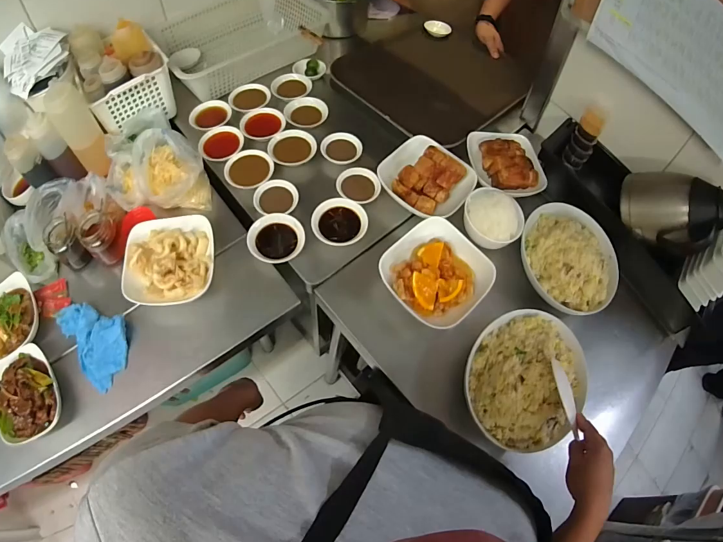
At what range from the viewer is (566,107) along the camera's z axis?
697mm

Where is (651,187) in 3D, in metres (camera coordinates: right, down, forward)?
(0.512, -0.121, 0.536)

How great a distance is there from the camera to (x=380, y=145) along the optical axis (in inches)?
27.19

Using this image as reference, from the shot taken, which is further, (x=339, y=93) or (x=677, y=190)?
(x=339, y=93)

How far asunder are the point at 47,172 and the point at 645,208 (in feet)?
3.571

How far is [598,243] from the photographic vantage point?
23.82 inches

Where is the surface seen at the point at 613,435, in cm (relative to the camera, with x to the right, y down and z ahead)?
(43.6, 28.3, 52.5)

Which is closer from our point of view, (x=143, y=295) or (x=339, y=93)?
(x=143, y=295)

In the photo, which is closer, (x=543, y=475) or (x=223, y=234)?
(x=543, y=475)

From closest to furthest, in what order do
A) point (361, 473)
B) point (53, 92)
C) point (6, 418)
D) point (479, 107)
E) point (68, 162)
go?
point (361, 473) → point (6, 418) → point (53, 92) → point (68, 162) → point (479, 107)

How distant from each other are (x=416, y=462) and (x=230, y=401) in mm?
368

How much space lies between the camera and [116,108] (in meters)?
0.590

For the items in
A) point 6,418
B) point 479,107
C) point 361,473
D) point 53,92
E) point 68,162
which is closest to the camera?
point 361,473

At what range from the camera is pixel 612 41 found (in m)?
0.476

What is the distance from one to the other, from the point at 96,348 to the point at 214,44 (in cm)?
77.3

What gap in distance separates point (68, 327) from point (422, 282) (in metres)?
0.556

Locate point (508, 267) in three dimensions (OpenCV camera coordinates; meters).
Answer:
(0.264, -0.002, 0.672)

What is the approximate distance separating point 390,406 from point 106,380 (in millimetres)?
440

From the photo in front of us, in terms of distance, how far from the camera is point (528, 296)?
2.256ft

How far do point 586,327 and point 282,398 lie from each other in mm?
939

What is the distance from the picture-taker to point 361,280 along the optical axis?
62.5 centimetres

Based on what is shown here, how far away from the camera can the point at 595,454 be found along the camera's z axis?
36.8cm

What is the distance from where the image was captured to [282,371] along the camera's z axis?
129.4 cm
